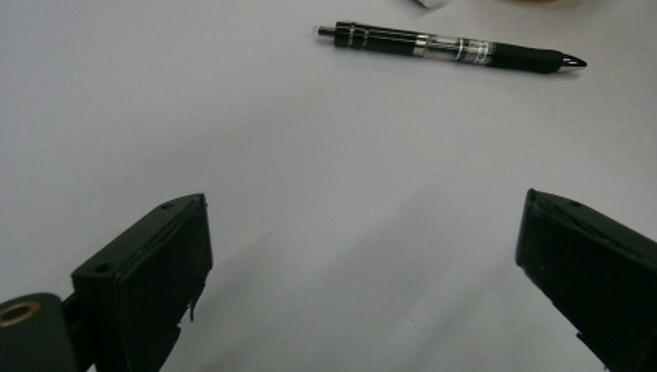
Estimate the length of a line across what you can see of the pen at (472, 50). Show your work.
Real span: about 15.1 cm
Edge pixels: (316, 30), (587, 65)
Span in the image = sqrt((587 - 316)^2 + (65 - 30)^2) = 273 px
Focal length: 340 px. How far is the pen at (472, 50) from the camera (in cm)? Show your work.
Distance from the camera = focal length * real span / span in the image = 340 * 15.1 / 273 = 18.8 cm
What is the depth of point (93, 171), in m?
0.133
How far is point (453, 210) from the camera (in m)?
0.137
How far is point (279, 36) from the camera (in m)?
0.184
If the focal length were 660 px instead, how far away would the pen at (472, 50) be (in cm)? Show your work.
Distance from the camera = focal length * real span / span in the image = 660 * 15.1 / 273 = 36.5 cm
